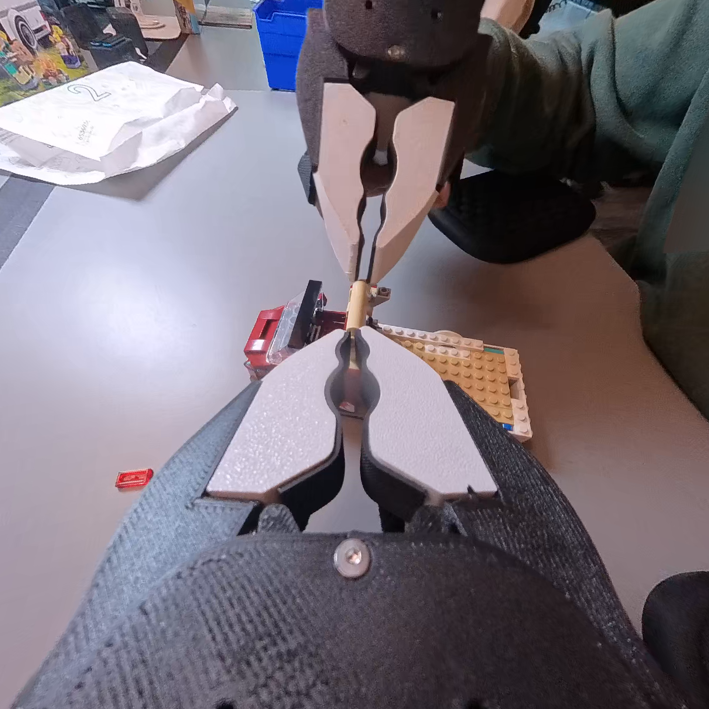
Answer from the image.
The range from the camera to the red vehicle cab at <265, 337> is 182mm.
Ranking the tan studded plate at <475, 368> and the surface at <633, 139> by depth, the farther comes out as the surface at <633, 139>.
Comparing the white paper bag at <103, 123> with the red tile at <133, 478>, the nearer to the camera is the red tile.
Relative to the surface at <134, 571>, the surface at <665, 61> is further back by 200mm.
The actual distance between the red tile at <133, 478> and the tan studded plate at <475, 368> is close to 215mm.
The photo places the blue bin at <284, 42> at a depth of 521mm.
